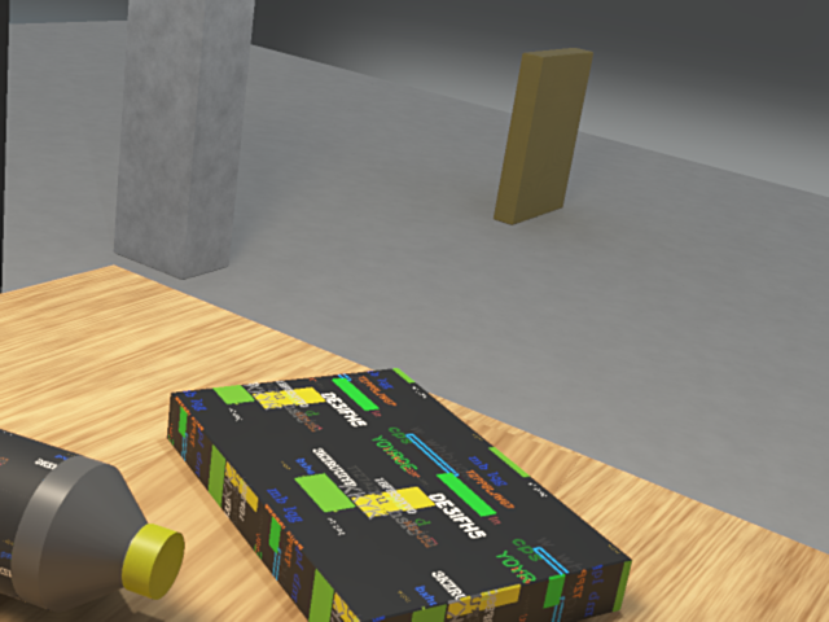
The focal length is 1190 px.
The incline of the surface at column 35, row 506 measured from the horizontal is 44 degrees.
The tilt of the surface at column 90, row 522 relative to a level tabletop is 51 degrees.
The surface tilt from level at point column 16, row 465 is 19 degrees.
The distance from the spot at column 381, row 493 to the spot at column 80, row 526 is 16 cm.
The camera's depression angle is 20 degrees.
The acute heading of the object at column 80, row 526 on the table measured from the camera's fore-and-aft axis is 74 degrees.
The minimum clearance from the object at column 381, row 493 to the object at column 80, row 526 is 5 cm.
